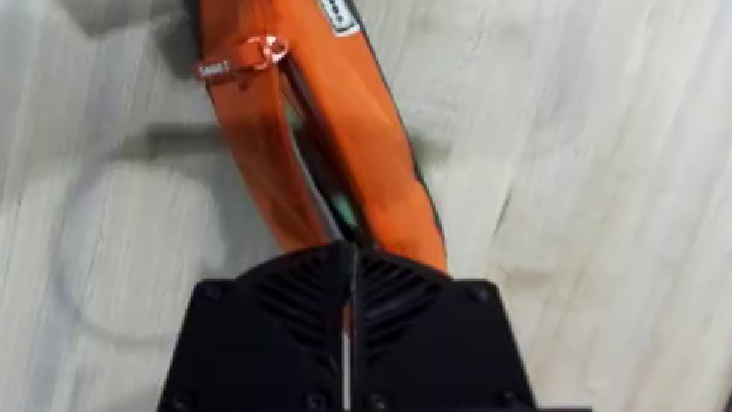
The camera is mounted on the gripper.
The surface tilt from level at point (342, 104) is 50 deg.
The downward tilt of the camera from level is 75 deg.
